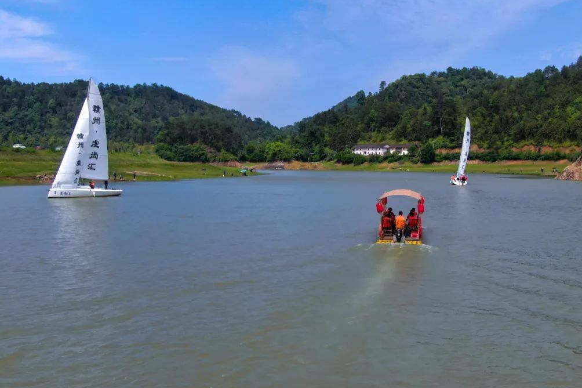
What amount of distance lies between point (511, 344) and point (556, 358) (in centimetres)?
132

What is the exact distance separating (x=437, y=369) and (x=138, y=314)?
1029 cm

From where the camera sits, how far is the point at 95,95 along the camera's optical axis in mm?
68993

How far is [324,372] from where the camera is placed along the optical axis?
14.0 metres

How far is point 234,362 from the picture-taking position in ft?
48.0

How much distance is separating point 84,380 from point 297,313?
7.65 metres

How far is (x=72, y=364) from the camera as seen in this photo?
14409 mm

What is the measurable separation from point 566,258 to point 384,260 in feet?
31.9

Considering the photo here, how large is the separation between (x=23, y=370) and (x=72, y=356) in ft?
4.22

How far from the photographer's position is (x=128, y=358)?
14830 mm

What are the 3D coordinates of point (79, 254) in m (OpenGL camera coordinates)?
(-11.81, -3.40, -29.88)

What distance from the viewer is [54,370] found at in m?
14.0

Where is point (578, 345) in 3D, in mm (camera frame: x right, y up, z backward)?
(8511, -4493, -15767)

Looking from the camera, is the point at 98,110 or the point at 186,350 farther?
the point at 98,110

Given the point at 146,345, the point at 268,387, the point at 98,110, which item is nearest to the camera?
the point at 268,387

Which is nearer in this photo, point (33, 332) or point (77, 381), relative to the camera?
point (77, 381)

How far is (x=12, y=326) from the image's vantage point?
1732 centimetres

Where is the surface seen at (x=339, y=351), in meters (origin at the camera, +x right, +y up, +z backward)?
(1.39, -4.52, -15.37)

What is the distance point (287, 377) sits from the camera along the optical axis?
45.3ft

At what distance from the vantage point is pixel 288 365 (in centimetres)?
1453

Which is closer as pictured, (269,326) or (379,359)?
(379,359)

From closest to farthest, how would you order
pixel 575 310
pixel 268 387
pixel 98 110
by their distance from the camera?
1. pixel 268 387
2. pixel 575 310
3. pixel 98 110

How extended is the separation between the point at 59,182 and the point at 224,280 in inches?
1974
